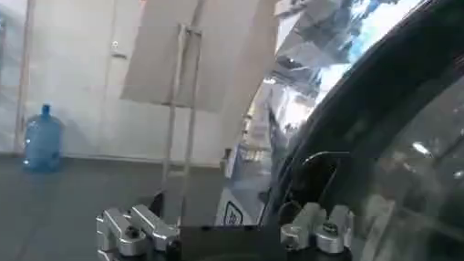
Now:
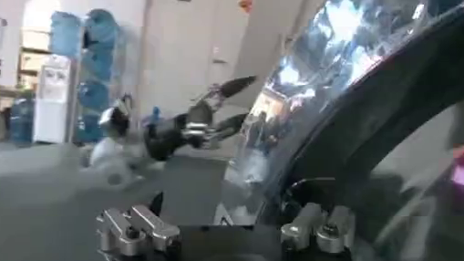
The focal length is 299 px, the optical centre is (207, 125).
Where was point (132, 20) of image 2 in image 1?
[14, 2]
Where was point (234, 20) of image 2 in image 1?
[133, 12]
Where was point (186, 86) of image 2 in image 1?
[82, 81]
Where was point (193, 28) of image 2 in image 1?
[89, 18]
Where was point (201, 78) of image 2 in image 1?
[100, 74]
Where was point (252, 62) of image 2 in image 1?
[148, 56]
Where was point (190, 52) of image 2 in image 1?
[87, 44]
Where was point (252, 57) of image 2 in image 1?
[149, 47]
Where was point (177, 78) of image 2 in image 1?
[71, 73]
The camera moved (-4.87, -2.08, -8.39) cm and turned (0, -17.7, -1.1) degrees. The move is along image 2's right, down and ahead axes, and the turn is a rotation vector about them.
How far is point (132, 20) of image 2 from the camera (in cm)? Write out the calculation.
Match in image 1: (14, 2)
Lens distortion: small
Without the rotation = (14, 2) rotated by (0, 17.7, 1.1) degrees = (128, 15)
Disparity in y = 15 - 20 = -5 px, too small to triangulate
Depth ~ 310.5 cm
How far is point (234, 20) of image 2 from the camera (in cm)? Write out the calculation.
Match in image 1: (133, 12)
Lens distortion: small
Without the rotation = (133, 12) rotated by (0, 17.7, 1.1) degrees = (229, 14)
Disparity in y = 14 - 20 = -6 px, too small to triangulate
Depth ~ 314.8 cm
